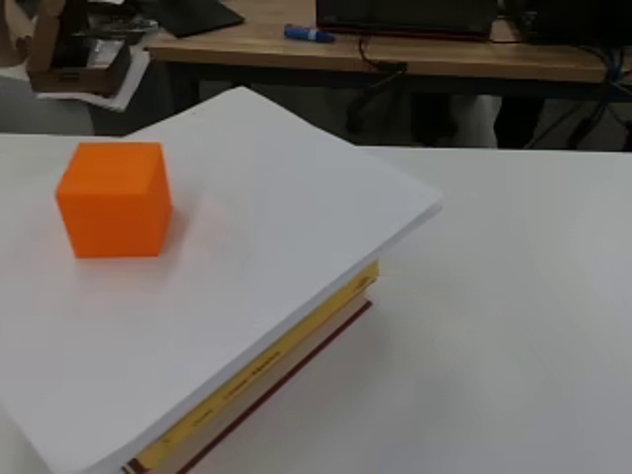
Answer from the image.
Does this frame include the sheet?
Yes
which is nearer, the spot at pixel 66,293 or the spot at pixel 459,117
The spot at pixel 66,293
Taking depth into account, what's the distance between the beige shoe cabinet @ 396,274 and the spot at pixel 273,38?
I can't find the beige shoe cabinet in this picture.
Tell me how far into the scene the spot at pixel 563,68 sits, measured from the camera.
45.9 inches
